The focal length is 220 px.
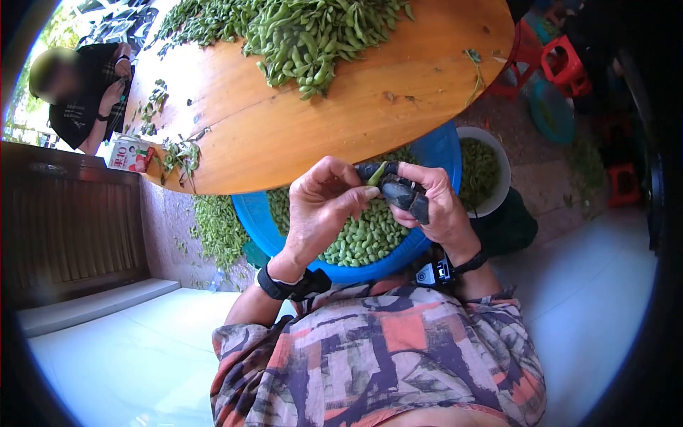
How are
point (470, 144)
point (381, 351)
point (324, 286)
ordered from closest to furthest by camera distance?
1. point (381, 351)
2. point (324, 286)
3. point (470, 144)

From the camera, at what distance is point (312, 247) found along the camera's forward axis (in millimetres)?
236

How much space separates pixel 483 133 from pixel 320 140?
697 millimetres

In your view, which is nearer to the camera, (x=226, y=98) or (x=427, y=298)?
(x=427, y=298)

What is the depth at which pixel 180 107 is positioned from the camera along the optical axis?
32.8cm

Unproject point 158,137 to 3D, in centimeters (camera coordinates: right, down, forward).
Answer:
(-36.4, -13.6, 34.3)

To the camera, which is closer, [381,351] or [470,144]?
[381,351]

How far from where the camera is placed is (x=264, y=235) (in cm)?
38.7

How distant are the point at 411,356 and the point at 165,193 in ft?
5.557

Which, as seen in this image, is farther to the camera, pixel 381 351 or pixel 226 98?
pixel 226 98

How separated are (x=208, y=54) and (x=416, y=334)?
0.597m

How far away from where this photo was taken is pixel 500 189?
0.599 m

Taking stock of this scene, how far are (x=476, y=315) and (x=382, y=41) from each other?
0.436 metres

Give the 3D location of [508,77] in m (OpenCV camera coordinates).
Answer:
(1.084, -0.755, 0.822)

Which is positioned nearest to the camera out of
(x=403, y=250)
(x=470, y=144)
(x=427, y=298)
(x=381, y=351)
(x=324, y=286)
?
(x=381, y=351)

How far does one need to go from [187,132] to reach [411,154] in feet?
1.475

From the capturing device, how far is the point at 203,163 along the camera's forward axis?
31.6 cm

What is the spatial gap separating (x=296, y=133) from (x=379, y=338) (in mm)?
293

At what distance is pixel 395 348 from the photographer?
20.6 cm

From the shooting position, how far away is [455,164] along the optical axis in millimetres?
301

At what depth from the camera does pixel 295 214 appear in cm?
23.7

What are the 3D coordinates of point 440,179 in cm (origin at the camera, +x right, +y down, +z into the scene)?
(12.0, -2.4, 21.6)

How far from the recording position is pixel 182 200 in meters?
1.194
